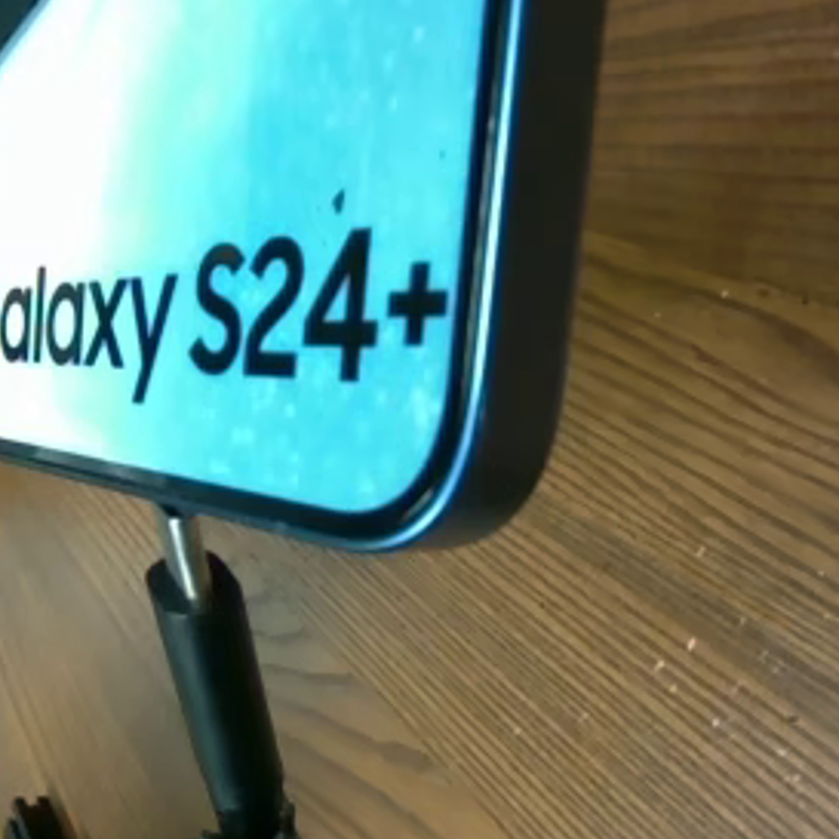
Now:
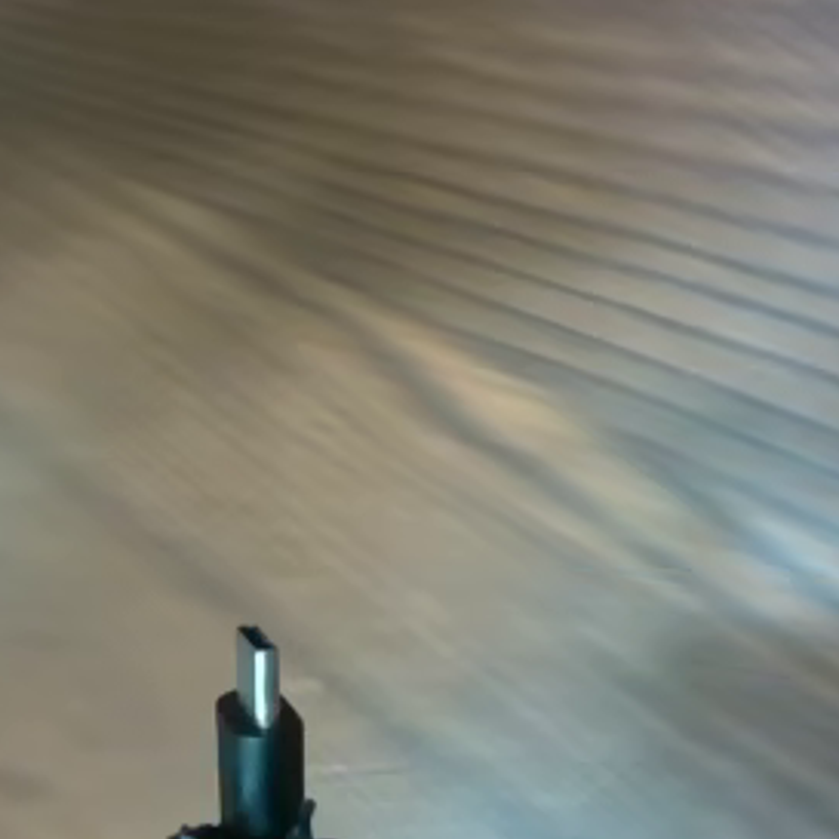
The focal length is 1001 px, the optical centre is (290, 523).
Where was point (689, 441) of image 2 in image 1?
out of view
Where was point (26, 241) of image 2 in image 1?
hidden
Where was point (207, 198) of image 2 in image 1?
[632, 233]
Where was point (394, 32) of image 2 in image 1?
[811, 74]
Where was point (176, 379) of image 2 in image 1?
[597, 385]
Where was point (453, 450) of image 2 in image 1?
out of view
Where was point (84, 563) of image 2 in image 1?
[502, 552]
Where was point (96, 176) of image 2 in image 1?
hidden
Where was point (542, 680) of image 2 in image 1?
out of view
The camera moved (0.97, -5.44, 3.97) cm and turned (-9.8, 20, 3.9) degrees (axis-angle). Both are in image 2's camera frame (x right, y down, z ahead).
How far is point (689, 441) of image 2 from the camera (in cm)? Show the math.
Same point in image 1: out of view, so can't triangulate
Depth by eye: about 17.3 cm
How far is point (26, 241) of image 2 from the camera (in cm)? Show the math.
Same point in image 1: hidden, so can't triangulate
Depth by eye: about 26.6 cm
